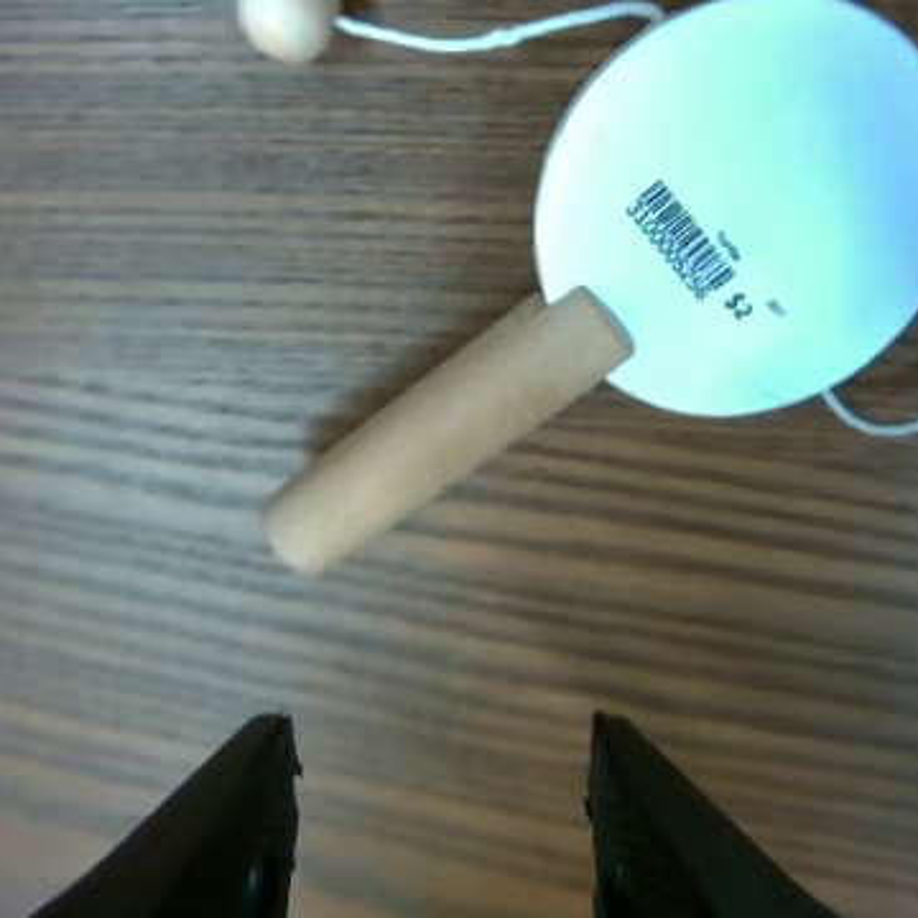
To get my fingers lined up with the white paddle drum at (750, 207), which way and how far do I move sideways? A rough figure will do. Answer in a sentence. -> In the left-right direction, the white paddle drum at (750, 207) is displaced from the claw by 4 cm to the right.
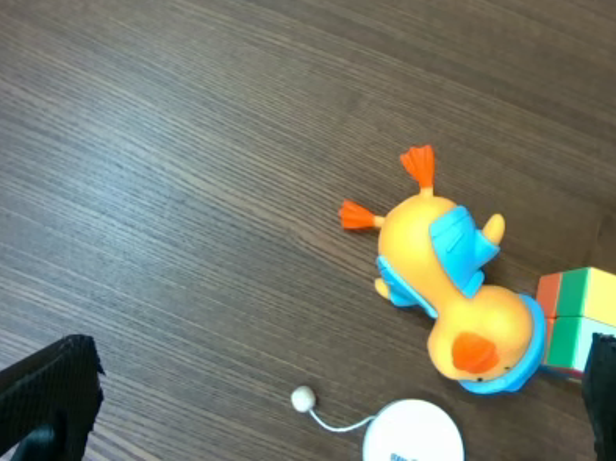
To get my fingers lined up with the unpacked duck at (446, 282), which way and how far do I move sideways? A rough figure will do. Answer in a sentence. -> In the left-right direction, the unpacked duck at (446, 282) is displaced from the claw by 5 cm to the right.
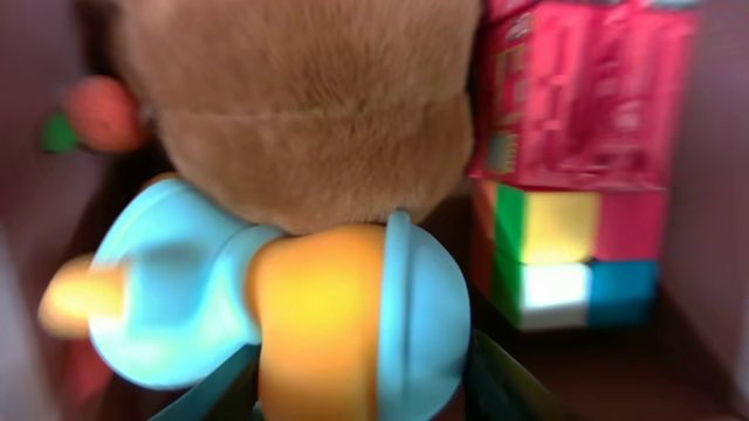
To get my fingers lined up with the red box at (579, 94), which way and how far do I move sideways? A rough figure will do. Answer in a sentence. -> In the left-right direction, the red box at (579, 94) is displaced from the claw by 5 cm to the right.
